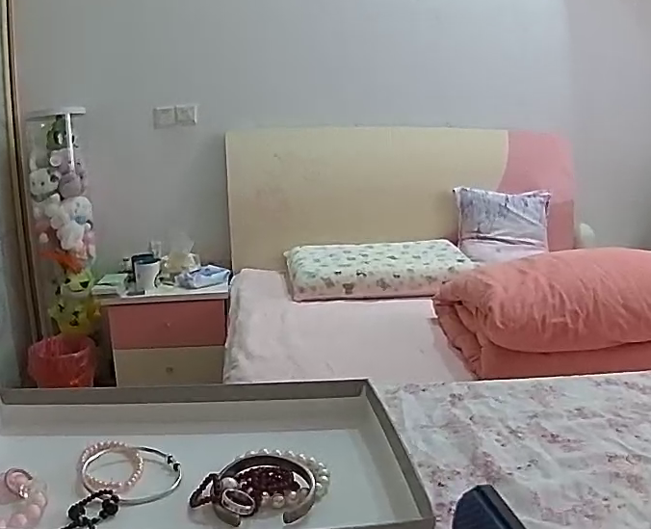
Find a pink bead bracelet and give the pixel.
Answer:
(9, 497)

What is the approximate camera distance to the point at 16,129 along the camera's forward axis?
220.6 cm

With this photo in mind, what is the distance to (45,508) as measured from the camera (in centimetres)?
33.1

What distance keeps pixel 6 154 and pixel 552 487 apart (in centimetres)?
235.9

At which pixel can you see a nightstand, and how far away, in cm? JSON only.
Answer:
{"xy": [166, 329], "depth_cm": 209.8}

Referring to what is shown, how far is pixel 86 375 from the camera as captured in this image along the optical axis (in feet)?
6.604

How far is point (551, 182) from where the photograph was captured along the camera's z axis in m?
2.456

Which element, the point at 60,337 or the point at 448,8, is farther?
the point at 448,8

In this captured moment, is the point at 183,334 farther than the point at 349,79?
No

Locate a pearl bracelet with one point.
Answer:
(134, 466)

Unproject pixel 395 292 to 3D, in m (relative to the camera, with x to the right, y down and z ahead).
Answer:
(0.235, 0.090, 1.989)

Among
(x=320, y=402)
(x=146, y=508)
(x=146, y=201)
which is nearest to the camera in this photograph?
(x=146, y=508)

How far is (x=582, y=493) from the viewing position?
36.5cm

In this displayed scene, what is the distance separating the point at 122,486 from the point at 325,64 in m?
2.213

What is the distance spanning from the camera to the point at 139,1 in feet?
7.254

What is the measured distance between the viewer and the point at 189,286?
7.030 feet

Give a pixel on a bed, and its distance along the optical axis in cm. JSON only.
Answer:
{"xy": [401, 317], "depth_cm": 178.1}

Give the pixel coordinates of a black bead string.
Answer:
(91, 509)

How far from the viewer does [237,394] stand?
1.575 feet

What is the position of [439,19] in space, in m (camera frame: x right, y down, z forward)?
(0.520, -1.041, 2.371)

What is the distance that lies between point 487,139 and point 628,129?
802 mm

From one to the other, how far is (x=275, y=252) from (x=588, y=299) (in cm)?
136.5
